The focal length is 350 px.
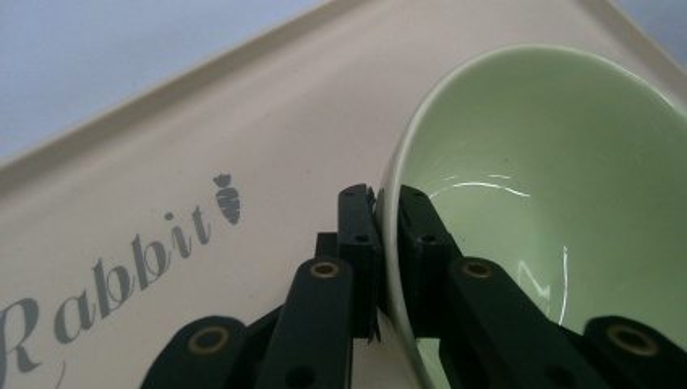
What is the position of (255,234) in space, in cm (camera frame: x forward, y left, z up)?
(13.2, 3.3, -1.5)

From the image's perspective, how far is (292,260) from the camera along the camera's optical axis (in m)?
0.13

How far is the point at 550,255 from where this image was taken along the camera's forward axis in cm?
13.5

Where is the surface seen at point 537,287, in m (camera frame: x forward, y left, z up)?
(0.137, -0.076, -0.036)

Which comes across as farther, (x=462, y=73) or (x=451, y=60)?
(x=451, y=60)

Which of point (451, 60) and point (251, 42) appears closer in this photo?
point (251, 42)

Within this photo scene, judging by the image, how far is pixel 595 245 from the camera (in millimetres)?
121

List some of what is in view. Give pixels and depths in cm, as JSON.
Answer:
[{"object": "beige tray", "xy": [243, 120], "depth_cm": 14.4}, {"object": "pale green bowl", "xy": [551, 177], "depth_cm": 12.9}]

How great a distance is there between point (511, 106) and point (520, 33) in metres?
0.13

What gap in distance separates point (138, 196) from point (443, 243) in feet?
0.36

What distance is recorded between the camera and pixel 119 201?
12.3 cm

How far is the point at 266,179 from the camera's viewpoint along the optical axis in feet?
0.46

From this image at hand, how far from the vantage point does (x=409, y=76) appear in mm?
172

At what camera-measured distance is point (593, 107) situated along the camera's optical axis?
0.330 feet

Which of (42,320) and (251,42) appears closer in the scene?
(42,320)

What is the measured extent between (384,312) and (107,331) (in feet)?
0.30

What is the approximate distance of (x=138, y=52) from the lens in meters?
0.15

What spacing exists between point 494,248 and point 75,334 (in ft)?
0.49
